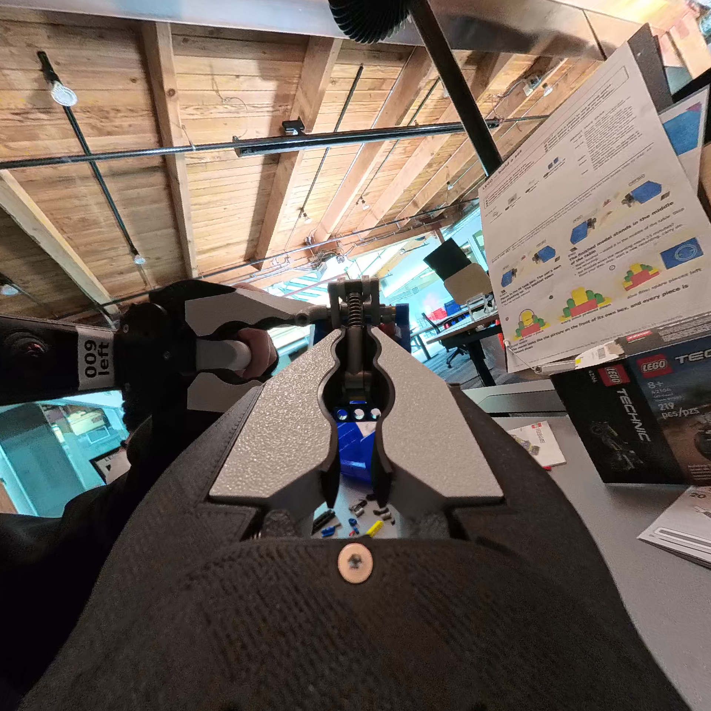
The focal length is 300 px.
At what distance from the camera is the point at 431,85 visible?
3.619 m

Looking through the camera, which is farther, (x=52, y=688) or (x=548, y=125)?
(x=548, y=125)

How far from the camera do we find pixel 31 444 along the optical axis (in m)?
4.032

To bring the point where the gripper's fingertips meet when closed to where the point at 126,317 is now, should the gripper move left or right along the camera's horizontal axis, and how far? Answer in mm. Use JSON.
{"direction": "left", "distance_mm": 159}

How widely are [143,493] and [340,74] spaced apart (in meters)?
3.871

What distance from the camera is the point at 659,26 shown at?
366.5 centimetres

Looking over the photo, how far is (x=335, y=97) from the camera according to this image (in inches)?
123.23

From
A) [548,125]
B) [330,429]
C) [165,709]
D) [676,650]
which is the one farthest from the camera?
[548,125]

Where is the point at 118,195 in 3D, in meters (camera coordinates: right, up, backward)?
(-2.400, 1.619, -3.023)

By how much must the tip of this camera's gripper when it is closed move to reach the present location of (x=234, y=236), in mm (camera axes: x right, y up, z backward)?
(-1915, 1866, -4558)

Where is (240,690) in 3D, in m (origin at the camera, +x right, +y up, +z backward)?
(-0.015, -0.042, -0.038)

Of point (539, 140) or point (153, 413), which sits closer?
point (153, 413)

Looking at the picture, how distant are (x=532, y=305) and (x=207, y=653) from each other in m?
0.584

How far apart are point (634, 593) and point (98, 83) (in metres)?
3.429

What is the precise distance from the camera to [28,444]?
13.168ft

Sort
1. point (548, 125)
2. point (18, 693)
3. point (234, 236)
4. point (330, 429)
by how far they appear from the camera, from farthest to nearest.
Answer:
point (234, 236) > point (548, 125) > point (18, 693) > point (330, 429)

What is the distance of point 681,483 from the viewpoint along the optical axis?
0.293 meters

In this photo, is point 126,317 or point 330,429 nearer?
point 330,429

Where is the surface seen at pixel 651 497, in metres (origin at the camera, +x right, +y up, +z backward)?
(0.296, -0.142, -0.298)

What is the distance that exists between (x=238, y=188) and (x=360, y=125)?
1.708m

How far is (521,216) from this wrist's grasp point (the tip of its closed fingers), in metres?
0.554

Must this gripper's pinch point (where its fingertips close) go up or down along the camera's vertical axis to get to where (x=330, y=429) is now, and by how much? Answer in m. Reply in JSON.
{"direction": "down", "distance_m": 0.034}

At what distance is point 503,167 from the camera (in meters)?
0.615

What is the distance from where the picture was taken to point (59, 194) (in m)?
2.704

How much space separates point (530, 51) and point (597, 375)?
3.961 meters

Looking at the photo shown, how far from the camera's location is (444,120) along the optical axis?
4345 millimetres

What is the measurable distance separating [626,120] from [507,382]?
268.9 centimetres
